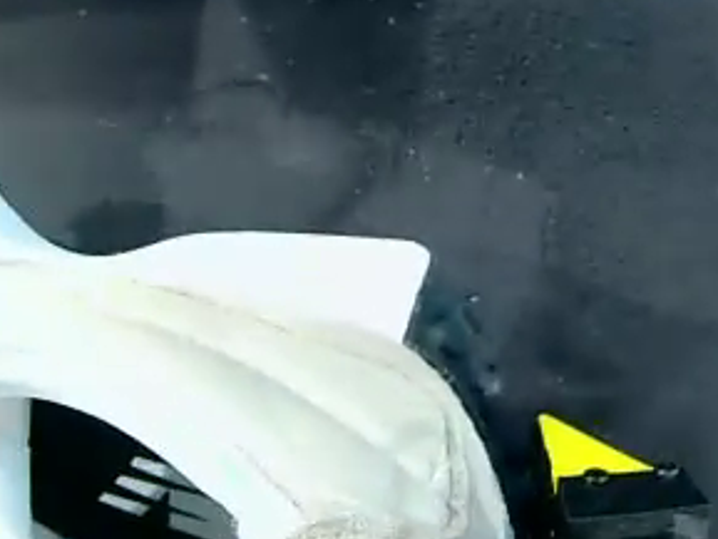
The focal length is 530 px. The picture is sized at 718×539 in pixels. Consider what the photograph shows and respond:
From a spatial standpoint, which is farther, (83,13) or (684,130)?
(83,13)

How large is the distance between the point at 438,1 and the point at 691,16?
7.9 centimetres

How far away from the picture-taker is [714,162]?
0.412ft

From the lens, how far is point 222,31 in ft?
0.500

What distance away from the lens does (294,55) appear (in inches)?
5.83

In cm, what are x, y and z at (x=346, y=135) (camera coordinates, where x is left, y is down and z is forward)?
(0.4, -3.8, 14.7)

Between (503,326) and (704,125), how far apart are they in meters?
0.085

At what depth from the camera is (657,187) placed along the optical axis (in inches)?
5.13

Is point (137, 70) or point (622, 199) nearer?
point (622, 199)

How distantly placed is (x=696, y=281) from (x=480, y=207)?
0.069 meters

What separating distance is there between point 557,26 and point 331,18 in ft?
0.221

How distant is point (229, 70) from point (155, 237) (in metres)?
0.057

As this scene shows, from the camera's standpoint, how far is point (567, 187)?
0.136 metres

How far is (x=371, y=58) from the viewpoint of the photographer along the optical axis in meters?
0.144

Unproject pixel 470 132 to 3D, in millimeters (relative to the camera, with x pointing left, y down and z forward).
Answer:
(-30, -38, 140)

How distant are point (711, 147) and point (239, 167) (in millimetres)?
142

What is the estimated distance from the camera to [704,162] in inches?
4.97

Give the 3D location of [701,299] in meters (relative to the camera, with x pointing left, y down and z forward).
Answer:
(-0.099, 0.011, 0.131)

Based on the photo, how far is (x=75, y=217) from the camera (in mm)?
170

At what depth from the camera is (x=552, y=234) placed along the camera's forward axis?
138mm
